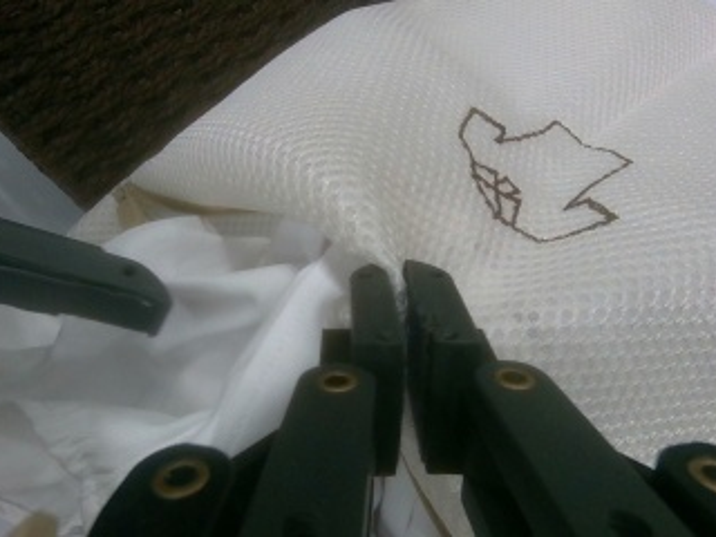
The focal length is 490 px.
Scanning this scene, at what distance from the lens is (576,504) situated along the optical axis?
4.8 centimetres

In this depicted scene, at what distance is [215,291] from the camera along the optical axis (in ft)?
0.427

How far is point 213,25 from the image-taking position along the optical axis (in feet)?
0.693

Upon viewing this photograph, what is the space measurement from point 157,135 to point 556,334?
0.615 feet

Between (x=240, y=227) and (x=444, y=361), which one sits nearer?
(x=444, y=361)

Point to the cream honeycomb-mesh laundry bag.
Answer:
[594,124]

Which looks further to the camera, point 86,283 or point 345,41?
point 345,41

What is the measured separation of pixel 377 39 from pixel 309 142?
75 mm

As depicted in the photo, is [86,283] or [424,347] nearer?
[424,347]

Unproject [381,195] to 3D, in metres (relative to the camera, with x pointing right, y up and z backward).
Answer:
(0.006, 0.020, -0.133)

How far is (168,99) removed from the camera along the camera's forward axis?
21.3 cm

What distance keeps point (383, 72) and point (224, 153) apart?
0.068 meters

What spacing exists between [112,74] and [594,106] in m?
0.199

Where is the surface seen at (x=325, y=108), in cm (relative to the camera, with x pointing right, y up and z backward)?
(-1.0, 4.8, -14.7)

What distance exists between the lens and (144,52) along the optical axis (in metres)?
0.193

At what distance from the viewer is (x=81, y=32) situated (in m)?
0.170

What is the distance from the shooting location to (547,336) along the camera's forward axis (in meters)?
0.122

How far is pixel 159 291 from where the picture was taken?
0.344 ft
